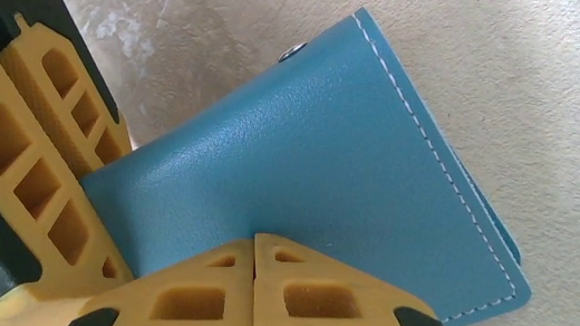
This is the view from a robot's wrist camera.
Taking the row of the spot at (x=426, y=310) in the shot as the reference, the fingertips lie above it.
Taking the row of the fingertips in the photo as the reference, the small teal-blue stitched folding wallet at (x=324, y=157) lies above it.
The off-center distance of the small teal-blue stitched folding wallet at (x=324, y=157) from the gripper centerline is 1.2 cm to the right.
